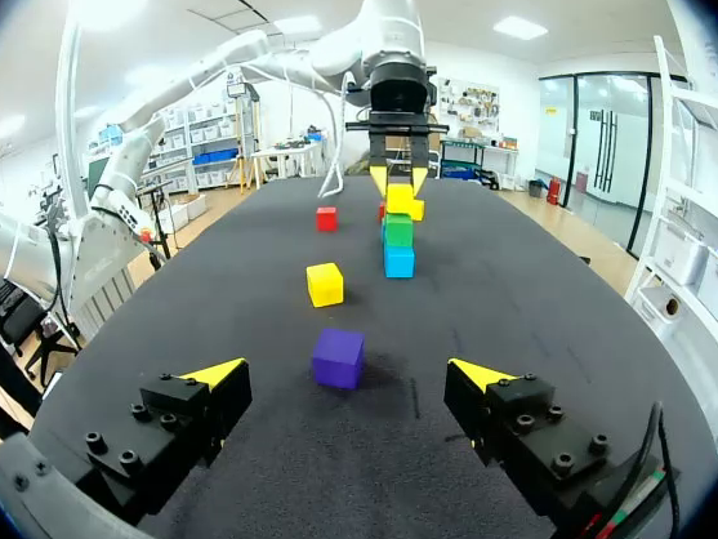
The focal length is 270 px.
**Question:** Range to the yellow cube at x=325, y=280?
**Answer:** 10.0 inches.

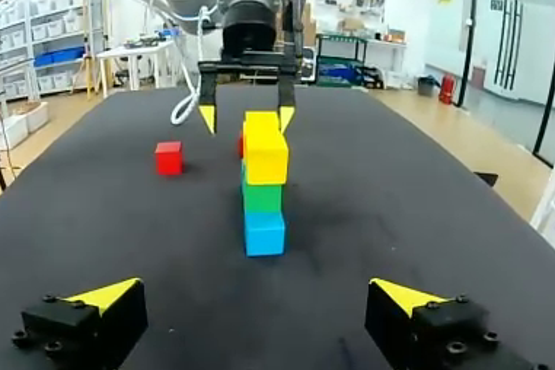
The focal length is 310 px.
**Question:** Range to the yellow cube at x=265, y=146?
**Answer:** 8.8 inches.

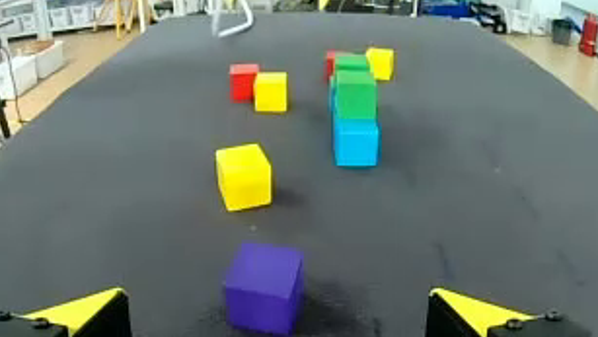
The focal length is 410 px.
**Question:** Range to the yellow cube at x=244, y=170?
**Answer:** 10.0 inches.

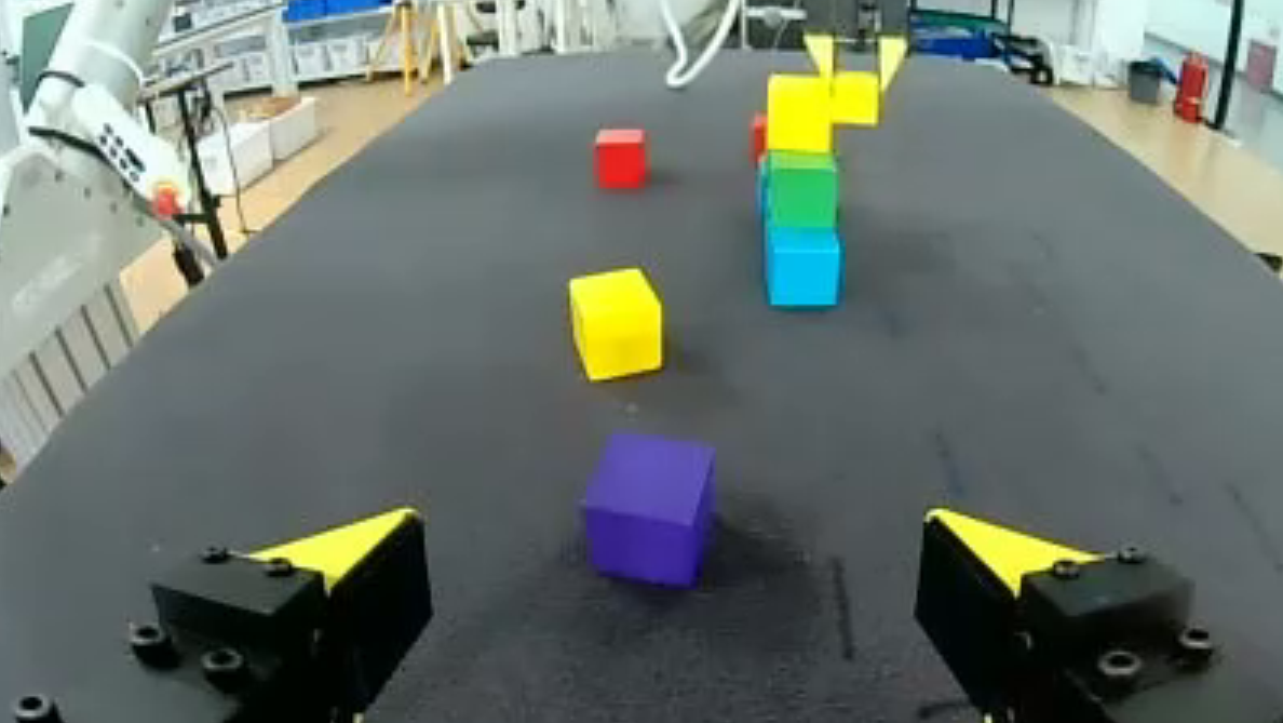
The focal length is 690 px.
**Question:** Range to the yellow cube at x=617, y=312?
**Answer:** 10.0 inches.

